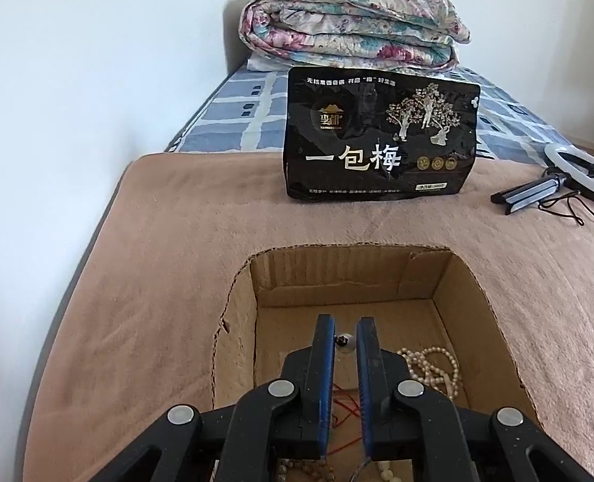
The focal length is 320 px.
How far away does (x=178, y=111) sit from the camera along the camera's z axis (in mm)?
587

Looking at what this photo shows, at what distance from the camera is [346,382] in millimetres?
209

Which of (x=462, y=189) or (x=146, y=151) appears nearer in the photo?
(x=462, y=189)

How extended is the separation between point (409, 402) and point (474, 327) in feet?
0.541

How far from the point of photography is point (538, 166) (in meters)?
0.468

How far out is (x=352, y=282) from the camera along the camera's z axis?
251mm

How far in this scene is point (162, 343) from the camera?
0.786 ft

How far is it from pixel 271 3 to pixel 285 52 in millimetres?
165

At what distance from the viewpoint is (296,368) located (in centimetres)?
8.9

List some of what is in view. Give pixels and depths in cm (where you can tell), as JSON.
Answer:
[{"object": "small bead", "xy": [345, 341]}, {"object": "black snack bag", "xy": [379, 138], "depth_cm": 33.5}, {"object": "cream bead necklace", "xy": [431, 364]}, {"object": "folded floral quilt", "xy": [352, 25], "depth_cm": 81.7}, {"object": "open cardboard box", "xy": [358, 254], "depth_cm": 23.4}, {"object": "folded tripod", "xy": [533, 192], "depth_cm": 37.5}]

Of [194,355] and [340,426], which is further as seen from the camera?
[194,355]

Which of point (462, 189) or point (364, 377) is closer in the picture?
point (364, 377)

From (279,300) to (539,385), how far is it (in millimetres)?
233

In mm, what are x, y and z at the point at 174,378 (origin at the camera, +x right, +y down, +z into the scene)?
(-95, 102, 217)

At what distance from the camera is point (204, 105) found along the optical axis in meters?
0.724

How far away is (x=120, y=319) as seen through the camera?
0.253m

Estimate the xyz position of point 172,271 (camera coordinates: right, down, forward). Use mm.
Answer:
(-120, 29, 296)

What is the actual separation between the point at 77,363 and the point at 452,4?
118.7 cm
